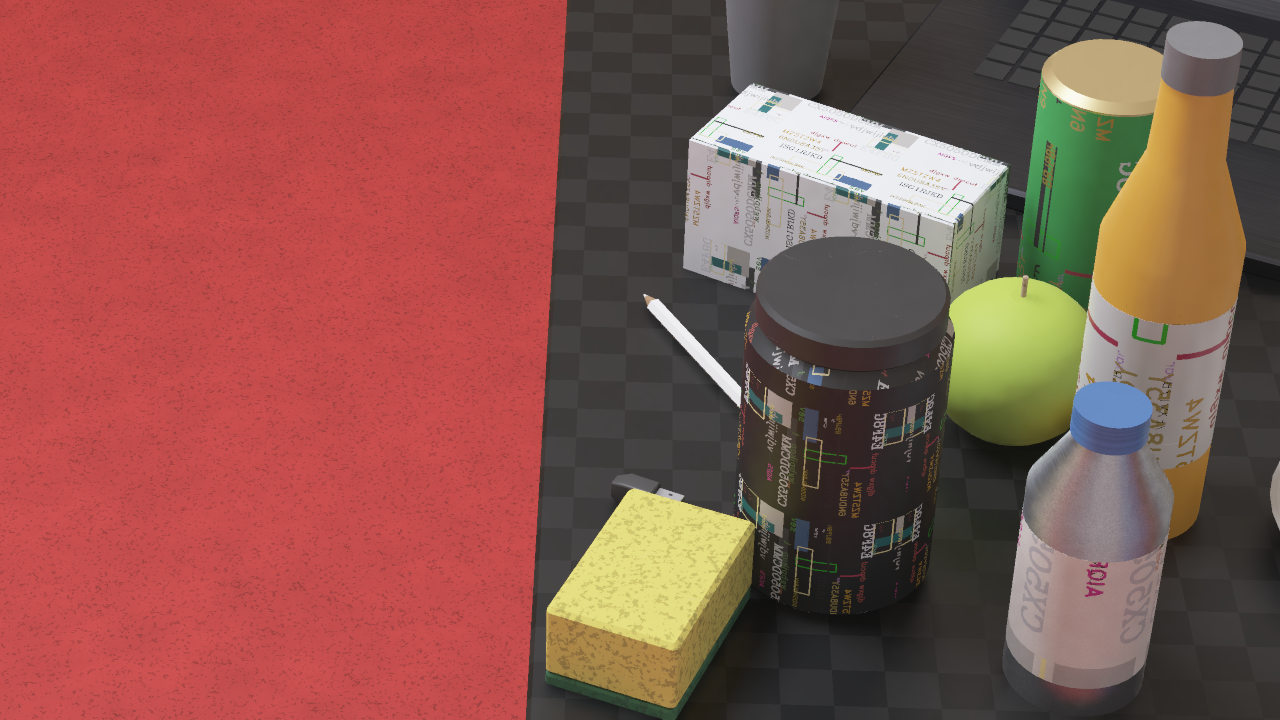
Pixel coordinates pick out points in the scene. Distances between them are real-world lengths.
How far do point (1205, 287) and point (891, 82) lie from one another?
0.39 m

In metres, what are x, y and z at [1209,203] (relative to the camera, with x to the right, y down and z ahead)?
(0.229, -0.063, 1.189)

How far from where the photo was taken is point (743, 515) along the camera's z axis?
1.23 metres

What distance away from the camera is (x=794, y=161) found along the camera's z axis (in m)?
1.38

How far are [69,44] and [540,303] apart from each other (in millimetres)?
731

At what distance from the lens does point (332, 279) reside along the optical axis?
297.5 cm

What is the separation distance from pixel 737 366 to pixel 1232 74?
0.30 metres

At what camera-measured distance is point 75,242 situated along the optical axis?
3.02m

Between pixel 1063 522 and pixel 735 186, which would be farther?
pixel 735 186

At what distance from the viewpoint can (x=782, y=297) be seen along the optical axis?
3.842ft

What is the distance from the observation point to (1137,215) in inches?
47.16

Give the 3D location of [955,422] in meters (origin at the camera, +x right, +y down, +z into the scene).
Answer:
(0.141, 0.028, 1.320)

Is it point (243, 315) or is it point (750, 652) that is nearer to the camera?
point (750, 652)

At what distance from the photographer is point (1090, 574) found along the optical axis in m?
1.14

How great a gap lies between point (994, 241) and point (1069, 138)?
0.232ft

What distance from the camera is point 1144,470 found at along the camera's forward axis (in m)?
1.13

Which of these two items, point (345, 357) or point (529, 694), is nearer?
point (529, 694)
